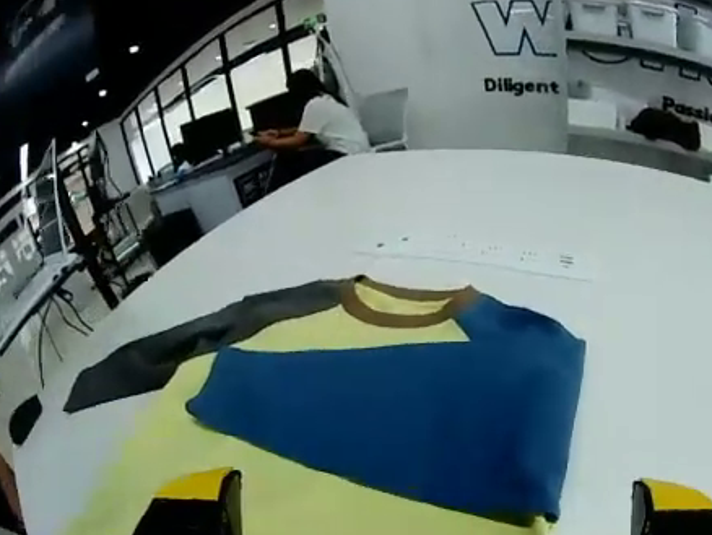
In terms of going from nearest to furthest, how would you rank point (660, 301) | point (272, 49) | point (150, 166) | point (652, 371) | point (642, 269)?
point (652, 371), point (660, 301), point (642, 269), point (272, 49), point (150, 166)

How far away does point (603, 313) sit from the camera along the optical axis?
15.5 cm

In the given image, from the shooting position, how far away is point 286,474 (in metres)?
0.129

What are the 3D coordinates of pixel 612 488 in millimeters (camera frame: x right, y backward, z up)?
(102, -89, -89)

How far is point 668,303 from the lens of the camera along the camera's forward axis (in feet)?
0.481

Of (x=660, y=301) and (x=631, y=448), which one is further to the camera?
(x=660, y=301)

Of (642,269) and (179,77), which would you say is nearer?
(642,269)

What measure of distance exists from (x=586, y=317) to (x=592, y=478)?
9.2 cm

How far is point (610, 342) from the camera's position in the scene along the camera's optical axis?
14.1 cm

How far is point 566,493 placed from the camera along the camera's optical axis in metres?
0.095

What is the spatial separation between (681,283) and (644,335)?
2.76 inches

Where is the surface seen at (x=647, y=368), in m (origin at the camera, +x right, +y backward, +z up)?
(0.148, -0.123, -0.047)

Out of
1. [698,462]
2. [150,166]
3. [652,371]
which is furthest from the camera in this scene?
[150,166]

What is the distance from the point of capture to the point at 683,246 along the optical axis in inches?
7.07

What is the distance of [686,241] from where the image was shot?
183mm

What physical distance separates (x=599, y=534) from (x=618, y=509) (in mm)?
14

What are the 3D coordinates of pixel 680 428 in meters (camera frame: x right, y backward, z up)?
(0.151, -0.093, -0.072)

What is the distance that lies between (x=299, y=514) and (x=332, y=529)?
0.016m

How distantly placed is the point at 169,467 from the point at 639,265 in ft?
1.049

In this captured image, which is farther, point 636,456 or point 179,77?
point 179,77

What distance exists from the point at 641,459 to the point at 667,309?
0.105 meters

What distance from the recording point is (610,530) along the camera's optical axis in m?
0.075

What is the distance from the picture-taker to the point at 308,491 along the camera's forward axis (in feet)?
0.394
